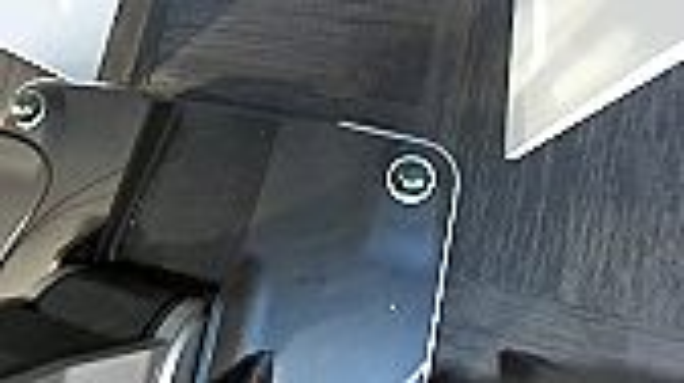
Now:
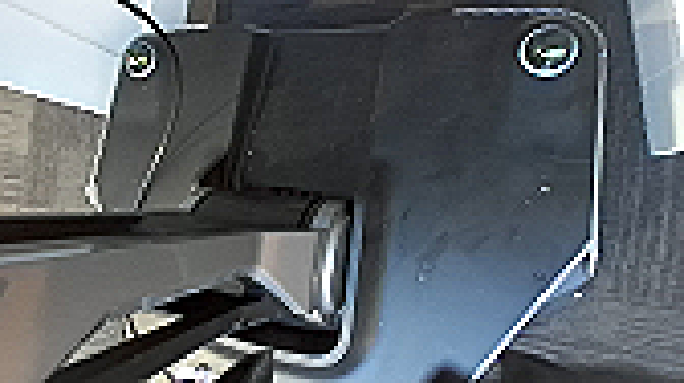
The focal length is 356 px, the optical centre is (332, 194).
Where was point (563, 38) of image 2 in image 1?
[423, 170]
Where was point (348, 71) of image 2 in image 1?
[242, 155]
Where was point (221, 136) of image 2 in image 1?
[101, 205]
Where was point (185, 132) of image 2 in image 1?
[61, 196]
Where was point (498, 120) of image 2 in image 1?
[362, 234]
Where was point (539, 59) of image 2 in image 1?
[401, 184]
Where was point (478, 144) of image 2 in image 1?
[342, 255]
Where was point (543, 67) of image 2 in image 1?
[405, 191]
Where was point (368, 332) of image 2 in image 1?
out of view
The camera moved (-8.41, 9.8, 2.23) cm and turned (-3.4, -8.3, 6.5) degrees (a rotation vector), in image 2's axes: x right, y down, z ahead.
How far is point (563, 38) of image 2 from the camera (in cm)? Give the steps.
Match in image 1: (423, 170)
Lens distortion: small
With the camera's turn undone = (423, 170) rotated by (3.4, 8.3, -6.5) degrees = (476, 133)
Disparity in y = 133 - 38 = 95 px
Pixels from centre = 133 - 194 = -61 px
Depth = (focal length × move down - pixels from centre × move ahead) / disparity = (356 × 9.8 - (-61) × 2.23) / 95 = (3488.8 - (-136.03)) / 95 = 3624.83 / 95 = 38.2 cm
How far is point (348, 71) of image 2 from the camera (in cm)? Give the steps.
Match in image 1: (242, 155)
Lens distortion: small
With the camera's turn undone = (242, 155) rotated by (3.4, 8.3, -6.5) degrees = (290, 142)
Disparity in y = 142 - 71 = 71 px
Pixels from centre = 142 - 194 = -52 px
Depth = (focal length × move down - pixels from centre × move ahead) / disparity = (356 × 9.8 - (-52) × 2.23) / 71 = (3488.8 - (-115.96)) / 71 = 3604.76 / 71 = 50.8 cm
